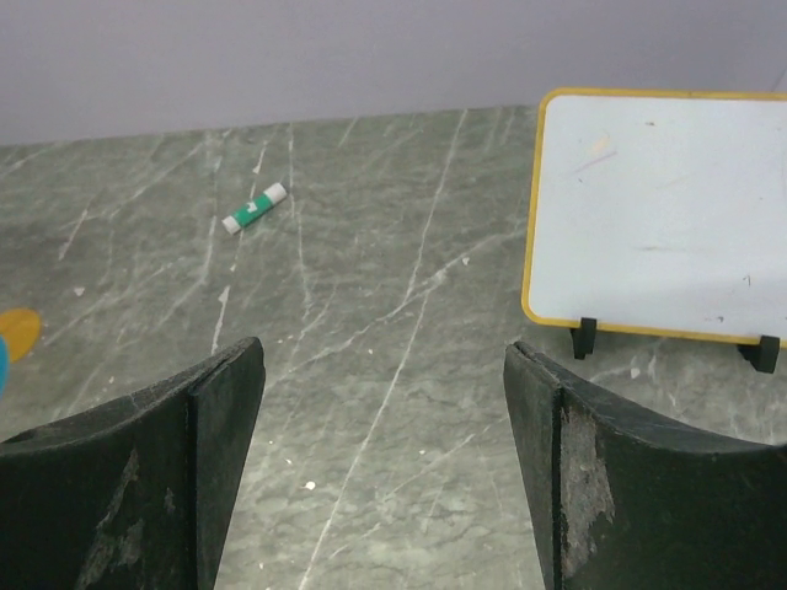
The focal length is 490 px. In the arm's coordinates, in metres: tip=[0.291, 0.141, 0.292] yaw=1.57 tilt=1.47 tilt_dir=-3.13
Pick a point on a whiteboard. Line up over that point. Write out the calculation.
Whiteboard: at (657, 232)
Going straight down, the gripper lands at: (447, 506)
Gap right in the picture ~ 0.196 m
Gap up in the picture ~ 0.204 m
Picture right, in the arm's axes = (cos(yaw), sin(yaw)) = (cos(1.57), sin(1.57)) = (0.001, 1.000)
Picture up, in the arm's axes = (-sin(yaw), cos(yaw)) = (-1.000, 0.001)
Move = gap right * picture right + gap up * picture up = 0.196 * (0.001, 1.000) + 0.204 * (-1.000, 0.001) = (-0.204, 0.196) m
Target = tip + move = (0.291, 0.141) + (-0.204, 0.196) = (0.087, 0.337) m
Length of the move = sqrt((-0.204)**2 + 0.196**2) = 0.283 m
Lined up to begin with (within 0.02 m)? 0.283 >= 0.02, so no
